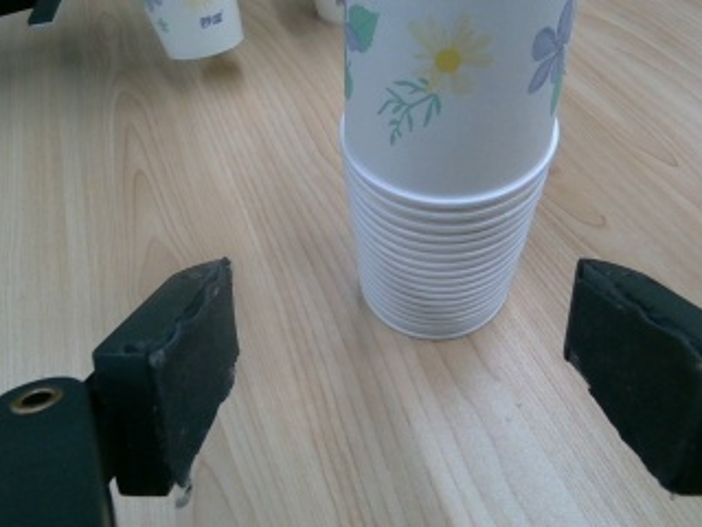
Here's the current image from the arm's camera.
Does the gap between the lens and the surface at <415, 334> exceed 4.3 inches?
yes
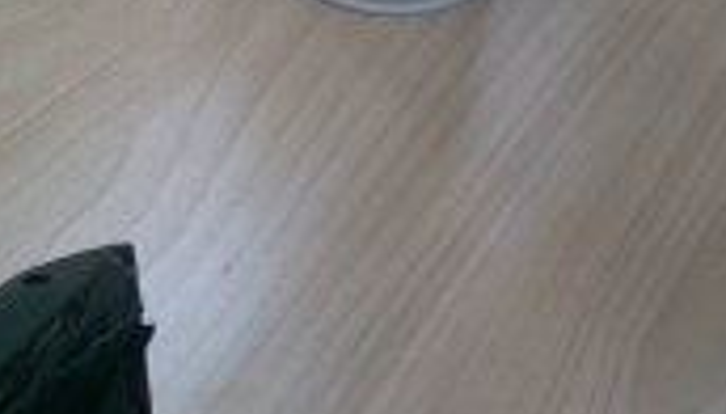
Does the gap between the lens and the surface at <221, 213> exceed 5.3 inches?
yes
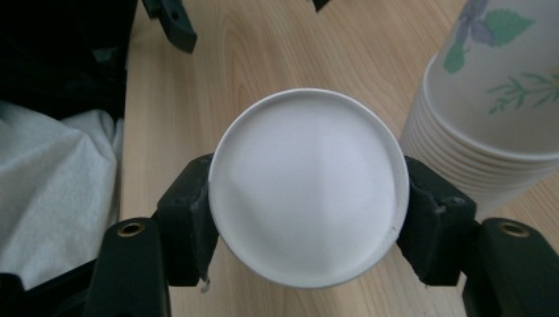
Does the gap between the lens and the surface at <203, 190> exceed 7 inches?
no
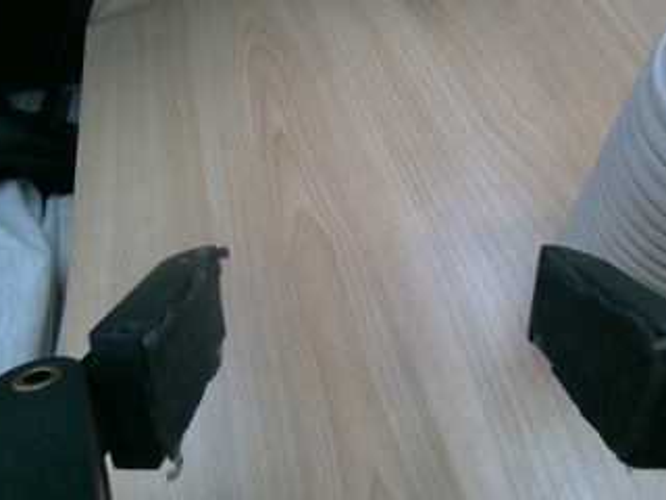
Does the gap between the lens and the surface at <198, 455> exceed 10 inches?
no
